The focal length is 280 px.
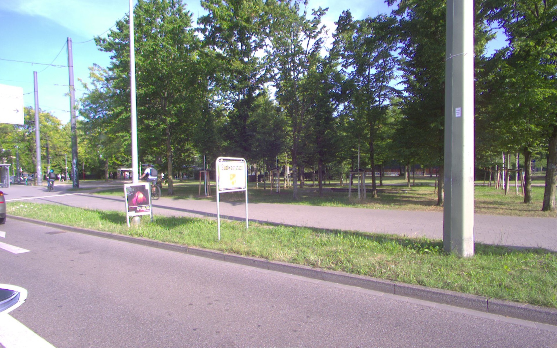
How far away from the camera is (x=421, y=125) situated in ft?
32.9

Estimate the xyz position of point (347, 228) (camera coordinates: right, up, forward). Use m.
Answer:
(1.64, -1.13, 6.79)

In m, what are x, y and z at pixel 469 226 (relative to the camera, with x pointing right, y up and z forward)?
(3.02, -0.72, 4.52)

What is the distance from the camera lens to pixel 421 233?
19.0 ft

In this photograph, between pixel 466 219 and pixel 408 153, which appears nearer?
pixel 466 219

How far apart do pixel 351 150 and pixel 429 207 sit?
20.8 m

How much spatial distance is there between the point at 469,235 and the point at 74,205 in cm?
1508

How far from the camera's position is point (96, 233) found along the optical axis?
7778 mm

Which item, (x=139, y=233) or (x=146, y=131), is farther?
(x=146, y=131)

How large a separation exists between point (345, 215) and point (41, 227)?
951 centimetres

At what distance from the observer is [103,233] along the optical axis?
25.0ft

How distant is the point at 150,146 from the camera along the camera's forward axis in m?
18.2

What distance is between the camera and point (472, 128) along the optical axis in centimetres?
455

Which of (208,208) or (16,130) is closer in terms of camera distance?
(208,208)

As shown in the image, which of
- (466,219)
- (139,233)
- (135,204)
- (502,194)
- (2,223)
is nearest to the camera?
(466,219)

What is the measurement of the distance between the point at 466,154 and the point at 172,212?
9006mm

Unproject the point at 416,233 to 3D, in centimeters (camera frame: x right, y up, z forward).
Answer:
(300, -113, 623)

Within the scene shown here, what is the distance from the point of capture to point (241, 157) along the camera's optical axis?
49.6 ft

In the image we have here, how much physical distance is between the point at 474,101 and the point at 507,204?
8654mm

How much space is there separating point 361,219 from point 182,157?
16150 millimetres

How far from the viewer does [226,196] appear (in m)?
16.1

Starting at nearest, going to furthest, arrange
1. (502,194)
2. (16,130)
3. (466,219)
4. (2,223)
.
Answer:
(466,219) → (2,223) → (502,194) → (16,130)

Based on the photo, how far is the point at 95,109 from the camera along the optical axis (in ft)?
67.9
